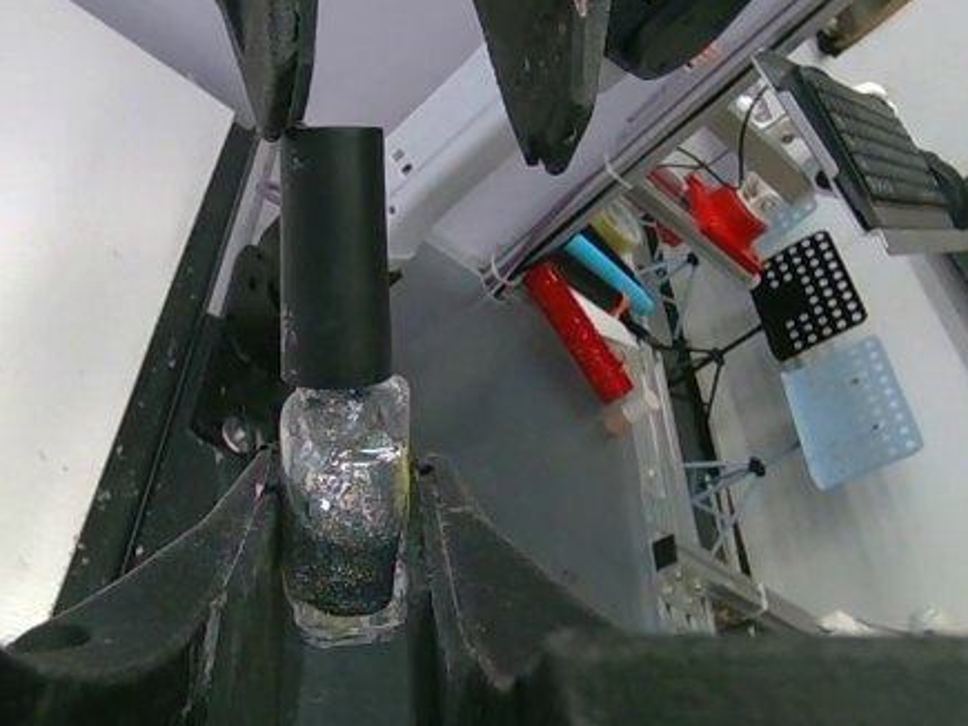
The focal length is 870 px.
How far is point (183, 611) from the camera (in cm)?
8.1
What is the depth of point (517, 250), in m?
0.933
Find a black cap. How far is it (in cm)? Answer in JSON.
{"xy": [332, 168], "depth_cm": 11.5}
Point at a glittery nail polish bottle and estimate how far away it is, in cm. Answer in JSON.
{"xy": [348, 408], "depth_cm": 11.5}
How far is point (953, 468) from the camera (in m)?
2.270
